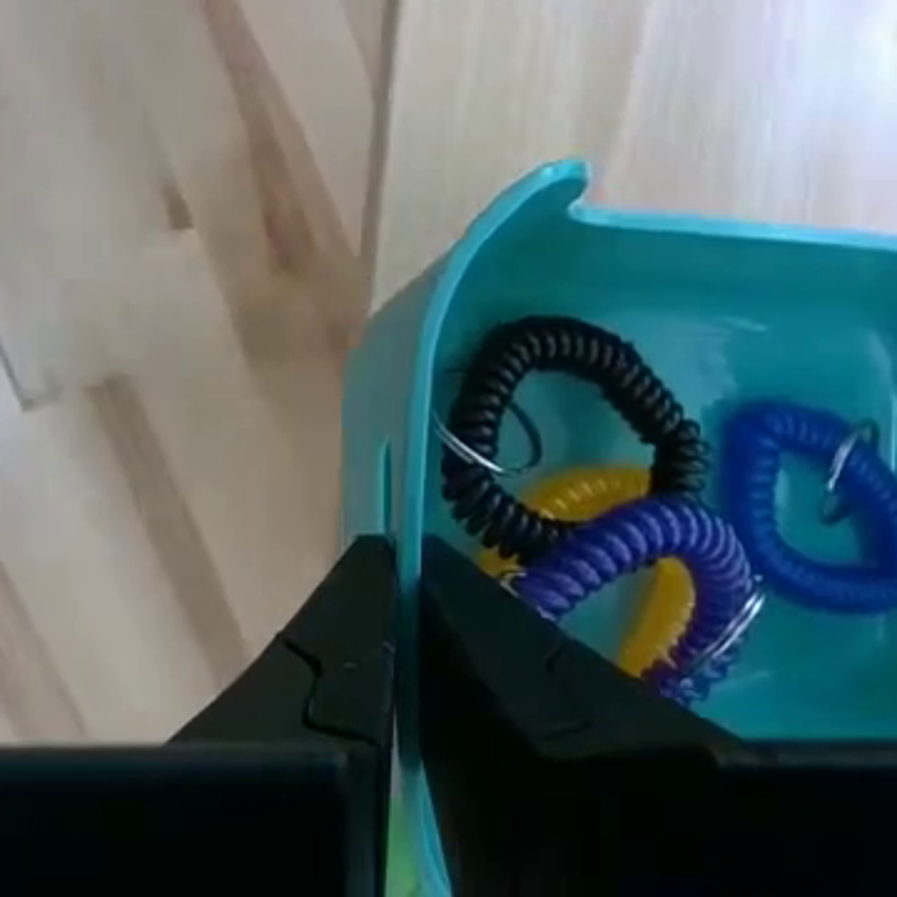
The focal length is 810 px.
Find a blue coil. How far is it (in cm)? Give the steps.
Pixel: (776, 427)
Edges: (764, 402), (874, 611)
Size in pixels = sqrt((874 - 764)^2 + (611 - 402)^2) = 236 px
Physical size: about 5.8 cm
Depth = focal length * physical size / size in pixels = 810 * 5.8 / 236 = 19.9 cm
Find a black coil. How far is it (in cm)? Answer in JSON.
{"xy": [536, 345], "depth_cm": 16.1}
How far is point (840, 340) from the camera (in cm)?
19.3
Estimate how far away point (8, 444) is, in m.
0.32
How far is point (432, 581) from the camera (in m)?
0.09
